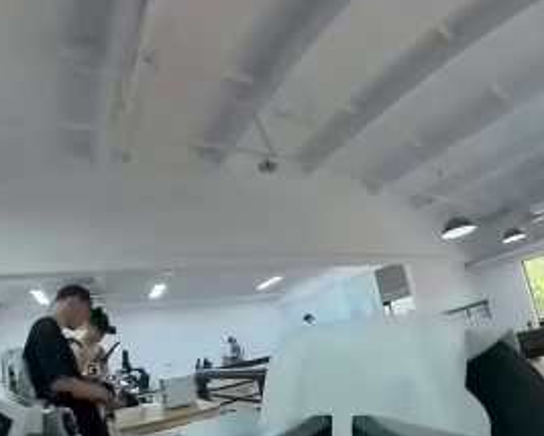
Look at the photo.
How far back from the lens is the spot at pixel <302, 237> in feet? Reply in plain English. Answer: Approximately 15.1 ft.
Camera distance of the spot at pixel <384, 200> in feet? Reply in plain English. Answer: The camera is 18.5 ft from the spot at pixel <384, 200>.
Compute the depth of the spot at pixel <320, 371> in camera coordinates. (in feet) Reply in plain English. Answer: Around 0.6 ft.
